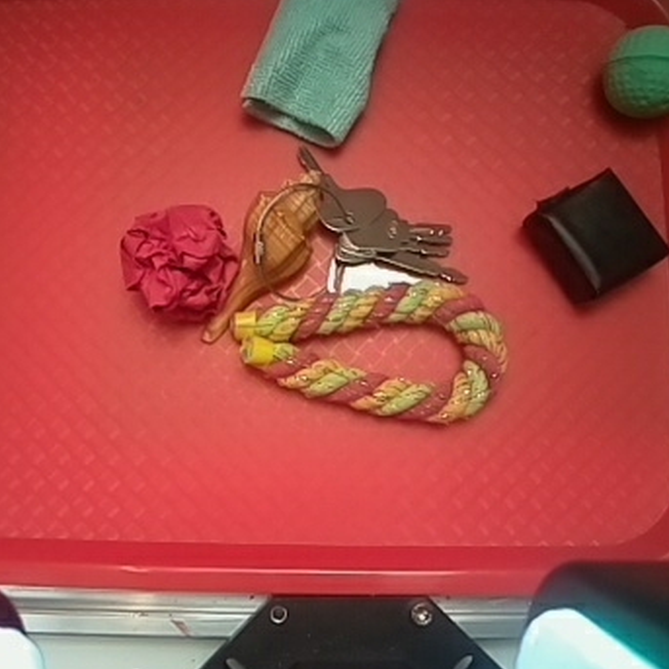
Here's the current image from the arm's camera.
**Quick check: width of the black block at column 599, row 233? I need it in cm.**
I'd put it at 4.6 centimetres.

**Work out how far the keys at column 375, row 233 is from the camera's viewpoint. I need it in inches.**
Close to 11.4 inches.

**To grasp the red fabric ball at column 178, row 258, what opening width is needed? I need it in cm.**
I'd estimate 5.0 centimetres.

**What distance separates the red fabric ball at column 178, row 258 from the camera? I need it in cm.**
I'd estimate 26.5 centimetres.

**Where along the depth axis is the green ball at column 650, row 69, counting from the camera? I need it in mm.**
The depth is 264 millimetres.

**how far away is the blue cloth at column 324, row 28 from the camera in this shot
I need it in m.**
About 0.287 metres.

